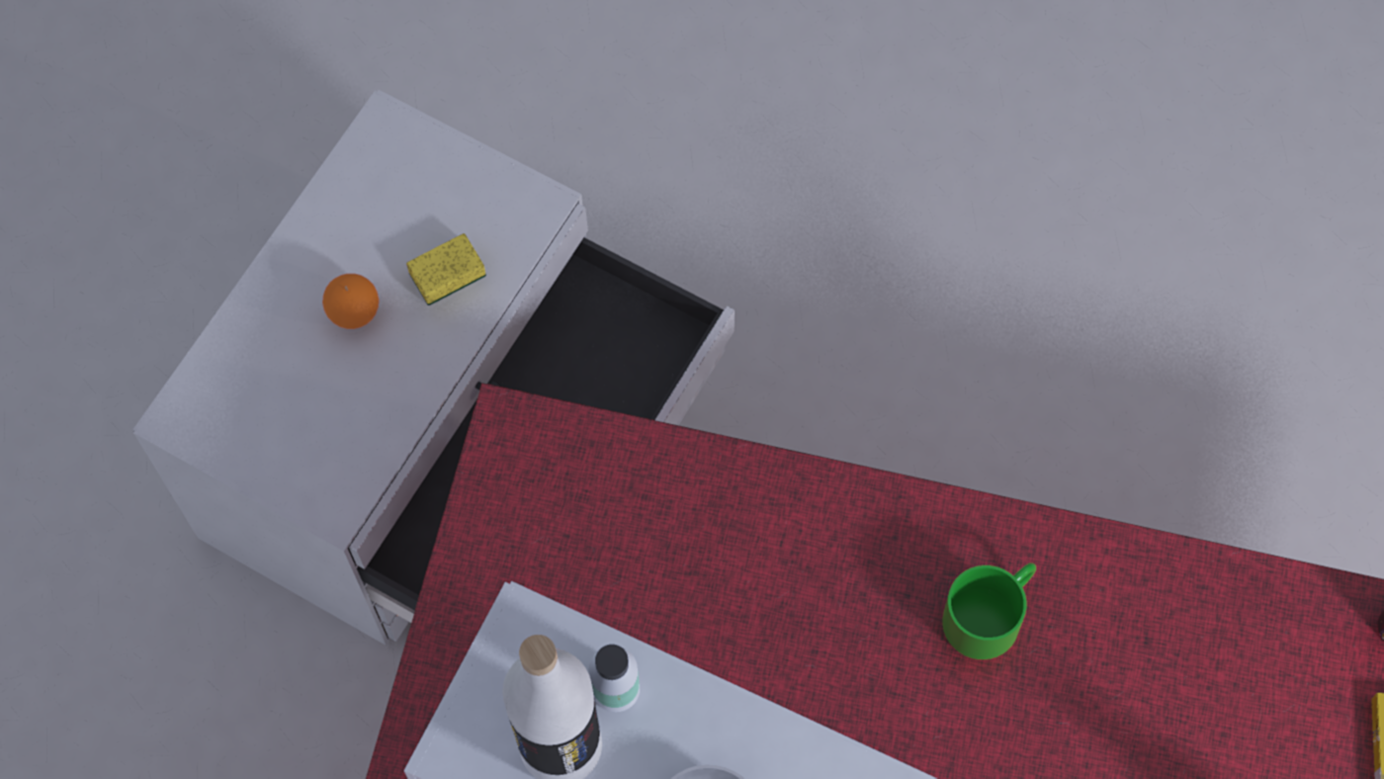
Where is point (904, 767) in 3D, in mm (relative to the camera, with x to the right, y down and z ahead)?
(195, 347, 2221)

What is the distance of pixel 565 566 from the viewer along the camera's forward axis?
279.8cm

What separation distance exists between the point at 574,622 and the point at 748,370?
1.303 m

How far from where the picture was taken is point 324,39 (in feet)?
12.362

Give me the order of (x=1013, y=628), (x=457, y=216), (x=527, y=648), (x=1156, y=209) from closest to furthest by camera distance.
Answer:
1. (x=527, y=648)
2. (x=1013, y=628)
3. (x=457, y=216)
4. (x=1156, y=209)

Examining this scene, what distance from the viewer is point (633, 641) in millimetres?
2271

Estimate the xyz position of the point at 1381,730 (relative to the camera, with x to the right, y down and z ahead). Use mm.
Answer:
(765, 378, 2687)

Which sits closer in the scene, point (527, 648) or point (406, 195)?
point (527, 648)

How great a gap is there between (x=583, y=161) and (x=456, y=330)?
0.631 m

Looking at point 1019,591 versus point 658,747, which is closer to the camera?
point 658,747

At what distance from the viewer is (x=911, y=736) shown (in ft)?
8.911

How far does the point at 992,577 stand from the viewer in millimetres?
2740

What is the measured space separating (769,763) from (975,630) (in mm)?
595

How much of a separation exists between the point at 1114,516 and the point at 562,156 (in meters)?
0.989

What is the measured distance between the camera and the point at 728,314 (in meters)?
3.228

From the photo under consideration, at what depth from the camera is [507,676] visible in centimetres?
206.0

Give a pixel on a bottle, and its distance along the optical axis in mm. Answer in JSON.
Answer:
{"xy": [552, 711], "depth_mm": 2027}

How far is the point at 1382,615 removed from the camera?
8.980 feet
